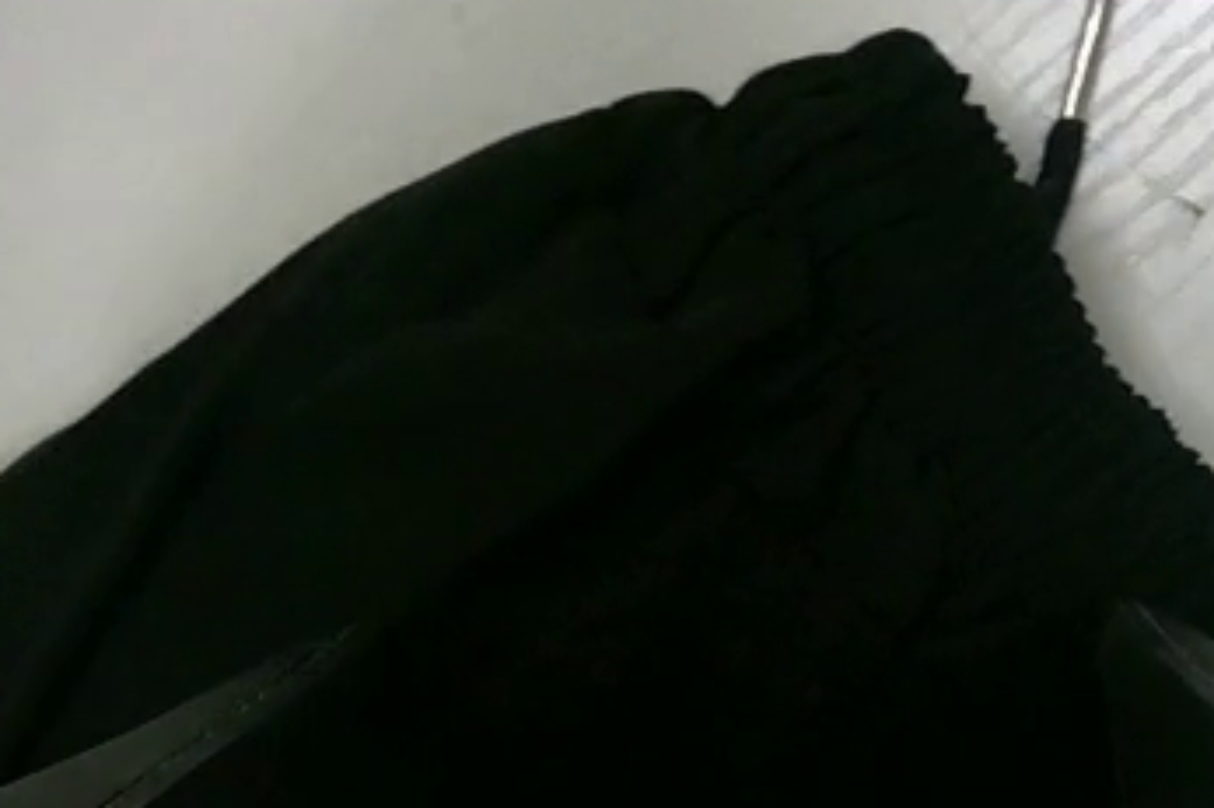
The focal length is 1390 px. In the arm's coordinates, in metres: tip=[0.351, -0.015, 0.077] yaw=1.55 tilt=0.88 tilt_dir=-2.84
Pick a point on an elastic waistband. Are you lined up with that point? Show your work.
Elastic waistband: pixel (1012, 376)
Spot straight below the gripper: (818, 608)
Offset right in the picture ≈ 0.021 m
Offset up in the picture ≈ 0.028 m
Picture right, in the arm's axes = (cos(yaw), sin(yaw)) = (cos(1.55), sin(1.55)) = (0.021, 1.000)
Picture up, in the arm's axes = (-sin(yaw), cos(yaw)) = (-1.000, 0.021)
Move = offset right × picture right + offset up × picture up = 0.021 × (0.021, 1.000) + 0.028 × (-1.000, 0.021) = (-0.028, 0.022) m
New position = tip + move = (0.351, -0.015) + (-0.028, 0.022) = (0.323, 0.007) m
Distance to move = √((-0.028)² + 0.022²) = 0.036 m
Lined up (within 0.02 m)? 0.036 ≥ 0.02, so no
